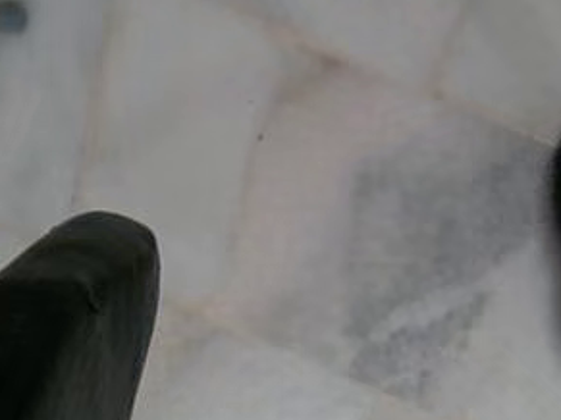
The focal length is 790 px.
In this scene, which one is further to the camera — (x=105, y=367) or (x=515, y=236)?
(x=515, y=236)

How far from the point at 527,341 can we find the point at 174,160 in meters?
0.328

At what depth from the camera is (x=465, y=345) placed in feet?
2.087

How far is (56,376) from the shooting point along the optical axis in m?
0.067

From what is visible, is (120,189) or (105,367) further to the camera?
(120,189)

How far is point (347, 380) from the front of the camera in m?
0.663

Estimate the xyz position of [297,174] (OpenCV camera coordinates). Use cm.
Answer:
(1.6, -2.9, 64.5)

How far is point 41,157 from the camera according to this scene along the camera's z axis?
2.261 feet

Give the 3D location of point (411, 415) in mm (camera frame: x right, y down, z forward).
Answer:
(112, 174, 655)

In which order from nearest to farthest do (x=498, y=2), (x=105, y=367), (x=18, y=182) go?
(x=105, y=367) → (x=498, y=2) → (x=18, y=182)

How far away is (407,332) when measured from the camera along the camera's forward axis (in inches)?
25.39

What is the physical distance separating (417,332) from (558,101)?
22.0cm

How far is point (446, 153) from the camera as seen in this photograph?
2.024 ft

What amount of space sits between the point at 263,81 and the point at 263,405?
27.7cm

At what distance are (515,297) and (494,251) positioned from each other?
0.137 ft

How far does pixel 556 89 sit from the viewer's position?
592mm

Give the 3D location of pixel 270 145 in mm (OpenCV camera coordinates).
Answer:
(-6, -53, 646)

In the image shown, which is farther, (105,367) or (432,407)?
(432,407)

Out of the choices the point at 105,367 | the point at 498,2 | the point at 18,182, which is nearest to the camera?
the point at 105,367

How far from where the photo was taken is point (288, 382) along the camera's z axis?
67.4cm

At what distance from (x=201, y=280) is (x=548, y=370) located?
299 millimetres

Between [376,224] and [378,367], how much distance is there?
0.122 meters

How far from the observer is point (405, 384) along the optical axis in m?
0.652
